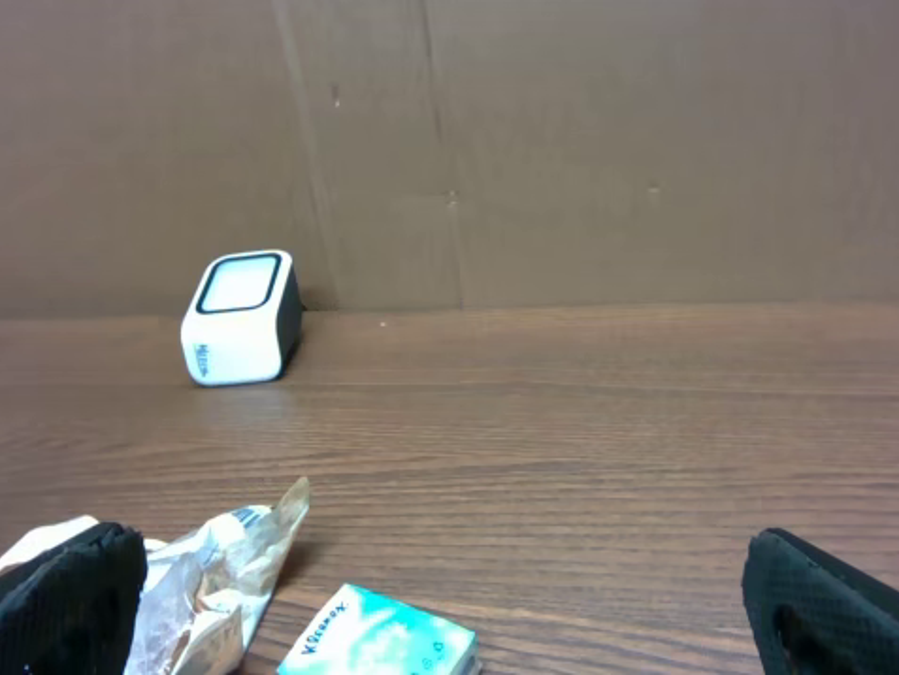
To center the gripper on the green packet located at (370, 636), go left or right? left
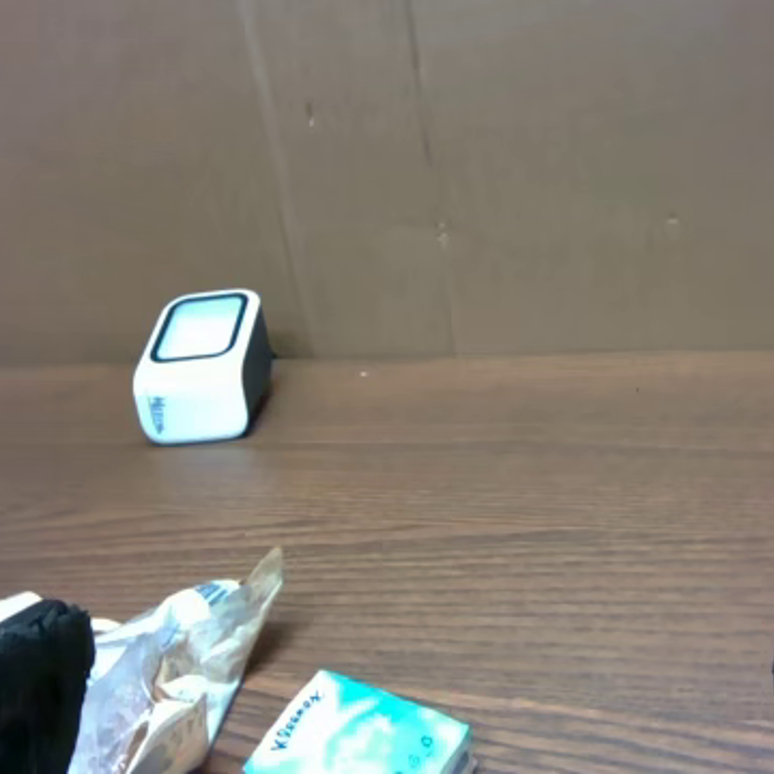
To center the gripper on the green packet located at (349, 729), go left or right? left
